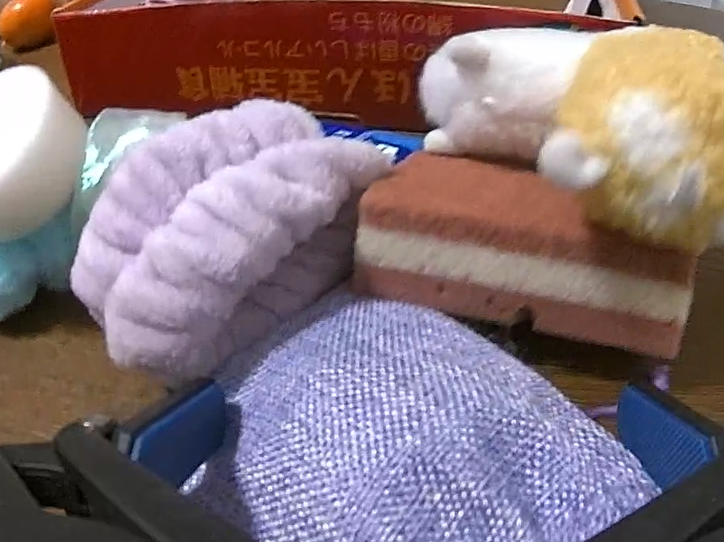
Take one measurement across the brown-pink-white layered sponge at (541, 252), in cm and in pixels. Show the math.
True span ≈ 9.6 cm
Opposite edges: (359, 215), (692, 284)
Span in pixels = √((692 − 359)² + (284 − 215)²) = 340 px
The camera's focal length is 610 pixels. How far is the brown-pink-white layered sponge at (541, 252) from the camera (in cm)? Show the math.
Distance from the camera = focal length × true span ÷ span in pixels = 610 × 9.6 ÷ 340 = 17.2 cm
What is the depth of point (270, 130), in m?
0.175
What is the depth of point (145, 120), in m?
0.195
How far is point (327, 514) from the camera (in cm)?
9.7
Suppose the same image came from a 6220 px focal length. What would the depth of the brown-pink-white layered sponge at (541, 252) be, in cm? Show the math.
Distance from the camera = focal length × true span ÷ span in pixels = 6220 × 9.6 ÷ 340 = 175.6 cm
